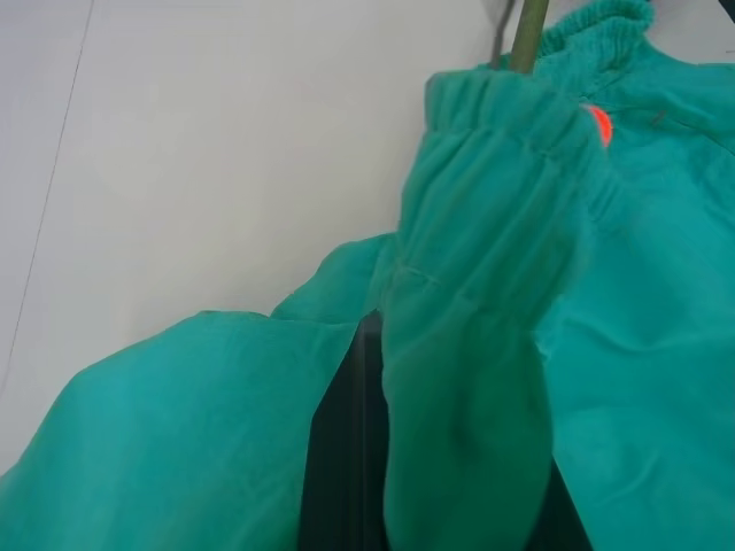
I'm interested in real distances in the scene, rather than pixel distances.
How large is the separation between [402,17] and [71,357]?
0.26 m

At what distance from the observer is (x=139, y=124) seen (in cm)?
27.6

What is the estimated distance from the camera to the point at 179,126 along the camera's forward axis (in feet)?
0.88

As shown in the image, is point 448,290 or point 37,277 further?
point 37,277

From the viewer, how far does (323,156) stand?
233mm

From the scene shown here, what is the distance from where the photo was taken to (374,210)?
213 millimetres

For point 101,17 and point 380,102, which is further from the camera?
point 101,17

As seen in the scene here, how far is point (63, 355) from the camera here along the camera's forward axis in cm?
21.6

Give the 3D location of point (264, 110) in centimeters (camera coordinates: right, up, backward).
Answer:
(-5.7, 9.6, -25.6)

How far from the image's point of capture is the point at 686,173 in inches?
7.18

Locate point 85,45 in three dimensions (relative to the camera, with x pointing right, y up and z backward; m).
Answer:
(-0.204, 0.172, -0.328)

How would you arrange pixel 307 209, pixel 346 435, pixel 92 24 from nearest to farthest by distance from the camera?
pixel 346 435
pixel 307 209
pixel 92 24

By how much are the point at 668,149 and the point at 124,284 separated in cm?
25.6

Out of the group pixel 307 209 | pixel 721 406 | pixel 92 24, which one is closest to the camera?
pixel 721 406

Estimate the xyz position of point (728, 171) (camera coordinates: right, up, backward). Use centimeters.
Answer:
(14.6, 4.3, -18.0)

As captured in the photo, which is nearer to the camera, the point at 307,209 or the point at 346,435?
the point at 346,435

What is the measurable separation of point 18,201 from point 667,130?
34.6cm

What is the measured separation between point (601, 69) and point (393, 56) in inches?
4.33

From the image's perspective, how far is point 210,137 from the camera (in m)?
0.26

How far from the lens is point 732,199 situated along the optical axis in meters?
0.18

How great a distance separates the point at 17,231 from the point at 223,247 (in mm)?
136

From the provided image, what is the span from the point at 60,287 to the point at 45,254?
0.03m

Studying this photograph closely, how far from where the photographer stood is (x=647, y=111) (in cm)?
19.1
